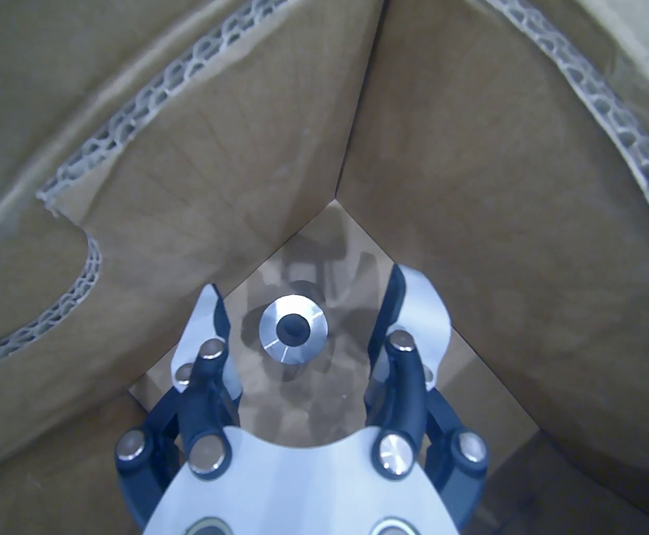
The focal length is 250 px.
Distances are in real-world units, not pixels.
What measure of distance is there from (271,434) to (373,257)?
0.15 meters

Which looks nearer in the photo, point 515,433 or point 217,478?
point 217,478

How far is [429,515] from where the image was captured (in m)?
0.06

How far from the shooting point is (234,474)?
0.187ft

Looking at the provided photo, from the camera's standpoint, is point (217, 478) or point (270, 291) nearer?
point (217, 478)

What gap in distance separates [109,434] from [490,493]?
0.28 metres

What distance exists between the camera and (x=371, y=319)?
19.5 centimetres

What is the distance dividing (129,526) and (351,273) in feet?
0.66

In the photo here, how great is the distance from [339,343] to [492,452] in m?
0.15

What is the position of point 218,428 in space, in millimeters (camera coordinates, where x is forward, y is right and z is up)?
(65, -28, -43)

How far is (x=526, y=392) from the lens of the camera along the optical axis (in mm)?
182

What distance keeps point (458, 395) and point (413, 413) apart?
0.522ft

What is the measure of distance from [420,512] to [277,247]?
16.7 centimetres

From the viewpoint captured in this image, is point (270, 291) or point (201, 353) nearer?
point (201, 353)

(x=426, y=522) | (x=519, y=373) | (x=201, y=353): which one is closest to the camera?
(x=426, y=522)

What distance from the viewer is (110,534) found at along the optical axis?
11.2 cm

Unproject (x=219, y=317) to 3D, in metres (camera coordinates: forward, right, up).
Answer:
(0.103, -0.044, -0.022)

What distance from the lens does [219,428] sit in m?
0.07

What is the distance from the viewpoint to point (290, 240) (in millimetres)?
199

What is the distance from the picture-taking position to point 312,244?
0.20 meters

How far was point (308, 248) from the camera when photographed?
0.20 meters

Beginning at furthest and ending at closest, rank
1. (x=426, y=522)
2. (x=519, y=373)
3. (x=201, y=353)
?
1. (x=519, y=373)
2. (x=201, y=353)
3. (x=426, y=522)

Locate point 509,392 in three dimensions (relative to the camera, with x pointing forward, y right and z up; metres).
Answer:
(0.200, 0.147, -0.100)
